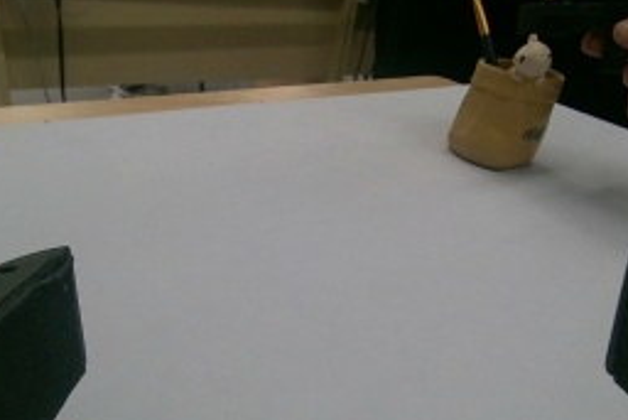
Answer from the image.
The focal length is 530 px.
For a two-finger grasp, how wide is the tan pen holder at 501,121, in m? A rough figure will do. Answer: Roughly 0.07m
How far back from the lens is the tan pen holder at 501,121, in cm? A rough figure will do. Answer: Roughly 43cm
